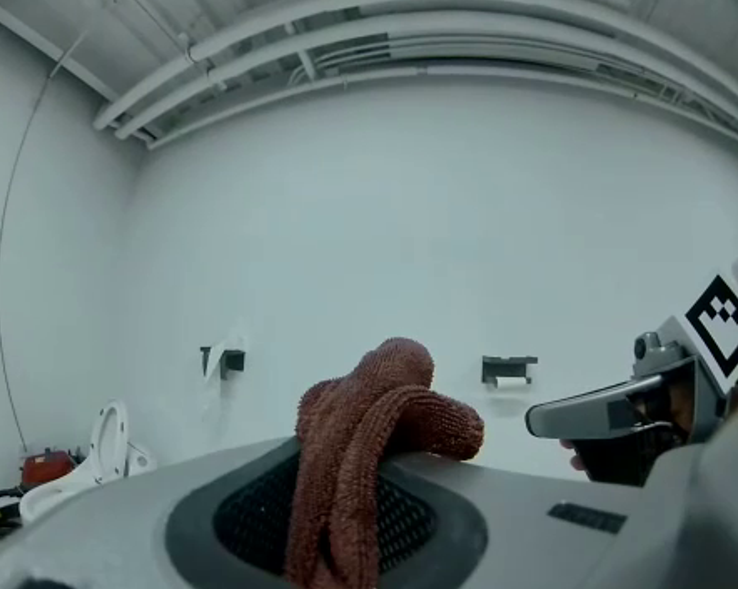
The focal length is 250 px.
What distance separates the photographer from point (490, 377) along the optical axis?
84.5 centimetres

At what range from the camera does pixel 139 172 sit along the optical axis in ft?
4.53

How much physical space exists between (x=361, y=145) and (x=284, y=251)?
2.050 feet

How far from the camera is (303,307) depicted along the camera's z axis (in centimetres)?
100.6

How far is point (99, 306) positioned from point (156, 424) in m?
0.91

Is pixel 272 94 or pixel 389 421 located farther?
pixel 272 94

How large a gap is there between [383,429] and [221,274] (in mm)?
1247

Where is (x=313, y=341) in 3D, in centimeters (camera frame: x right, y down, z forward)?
(-22.1, 18.8, 97.5)

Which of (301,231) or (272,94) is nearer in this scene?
(301,231)

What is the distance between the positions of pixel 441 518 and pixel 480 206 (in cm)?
113.5

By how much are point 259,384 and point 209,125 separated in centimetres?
172.0

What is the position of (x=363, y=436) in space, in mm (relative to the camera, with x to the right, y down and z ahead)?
(-1, 47, 77)

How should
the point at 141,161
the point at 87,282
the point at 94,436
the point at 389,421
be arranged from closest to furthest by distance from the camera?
the point at 389,421
the point at 94,436
the point at 87,282
the point at 141,161

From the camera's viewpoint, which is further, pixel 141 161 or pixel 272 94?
pixel 141 161

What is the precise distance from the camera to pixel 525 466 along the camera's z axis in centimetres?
79.6

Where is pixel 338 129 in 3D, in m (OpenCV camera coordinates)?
(-0.127, -0.845, 1.166)

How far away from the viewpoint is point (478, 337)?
915 mm

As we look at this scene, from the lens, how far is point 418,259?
993 mm

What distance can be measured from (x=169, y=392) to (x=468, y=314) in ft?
4.81

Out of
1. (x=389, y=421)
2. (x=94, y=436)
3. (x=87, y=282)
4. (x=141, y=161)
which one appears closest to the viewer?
(x=389, y=421)

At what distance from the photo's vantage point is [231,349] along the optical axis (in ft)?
3.02

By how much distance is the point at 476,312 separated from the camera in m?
0.93

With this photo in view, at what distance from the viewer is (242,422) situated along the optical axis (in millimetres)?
933
